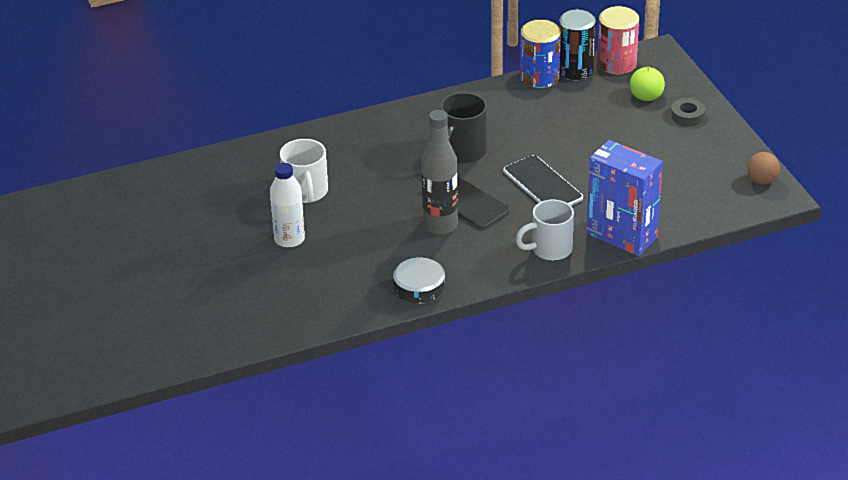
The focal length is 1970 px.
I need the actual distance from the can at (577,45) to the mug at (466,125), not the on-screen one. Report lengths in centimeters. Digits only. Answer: 32
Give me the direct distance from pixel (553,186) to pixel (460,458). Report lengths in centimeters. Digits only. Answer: 96
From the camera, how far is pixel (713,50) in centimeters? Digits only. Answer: 538
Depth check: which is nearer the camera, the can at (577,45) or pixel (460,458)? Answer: can at (577,45)
